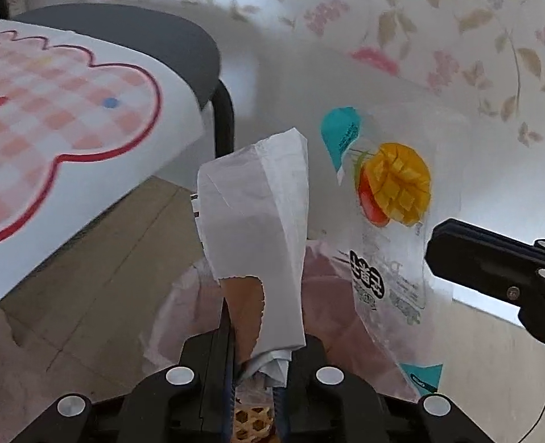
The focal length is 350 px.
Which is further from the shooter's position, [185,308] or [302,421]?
[185,308]

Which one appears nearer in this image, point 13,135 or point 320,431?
point 320,431

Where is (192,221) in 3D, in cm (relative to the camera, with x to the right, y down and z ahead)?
(-17.0, 0.1, 72.9)

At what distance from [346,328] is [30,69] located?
1.339ft

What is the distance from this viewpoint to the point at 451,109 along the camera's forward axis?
0.474 meters

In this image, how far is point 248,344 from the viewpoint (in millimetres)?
89

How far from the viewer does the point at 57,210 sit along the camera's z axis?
142 mm

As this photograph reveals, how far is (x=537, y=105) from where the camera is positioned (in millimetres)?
410

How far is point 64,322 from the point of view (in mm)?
515

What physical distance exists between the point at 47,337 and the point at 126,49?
1.647ft

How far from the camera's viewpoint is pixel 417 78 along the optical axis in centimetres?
46.3

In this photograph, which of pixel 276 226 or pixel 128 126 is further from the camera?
pixel 128 126

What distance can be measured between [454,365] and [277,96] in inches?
25.38

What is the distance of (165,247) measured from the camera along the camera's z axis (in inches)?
26.37

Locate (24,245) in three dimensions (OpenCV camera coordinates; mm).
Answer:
(-110, 11, 128)

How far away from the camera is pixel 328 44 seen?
47.3 cm

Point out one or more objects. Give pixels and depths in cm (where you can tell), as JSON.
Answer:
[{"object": "crumpled white paper wrapper", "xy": [255, 232], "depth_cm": 10.5}, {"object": "bin", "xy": [252, 424]}]

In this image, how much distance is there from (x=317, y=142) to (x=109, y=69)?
44.0 cm
